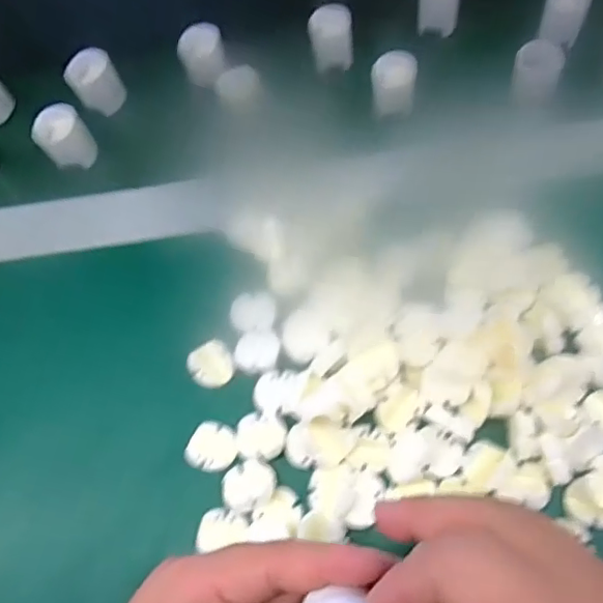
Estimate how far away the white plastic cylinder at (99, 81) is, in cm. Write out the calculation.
Opposite edges: (75, 54), (119, 109)
Real size ~ 5.2 cm
Size in pixels = sqrt((119 - 75)**2 + (109 - 54)**2) = 70 px
Focal length ~ 580 px
Depth = focal length * real size / size in pixels = 580 * 5.2 / 70 = 43.1 cm
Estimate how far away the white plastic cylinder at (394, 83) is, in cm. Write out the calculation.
Opposite edges: (394, 50), (394, 114)
Real size ~ 4.5 cm
Size in pixels = 114 - 50 = 64 px
Depth = focal length * real size / size in pixels = 580 * 4.5 / 64 = 40.8 cm
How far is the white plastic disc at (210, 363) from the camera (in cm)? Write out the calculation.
Opposite edges: (200, 345), (223, 385)
Real size ~ 2.8 cm
Size in pixels = sqrt((223 - 200)**2 + (385 - 345)**2) = 46 px
Depth = focal length * real size / size in pixels = 580 * 2.8 / 46 = 35.3 cm
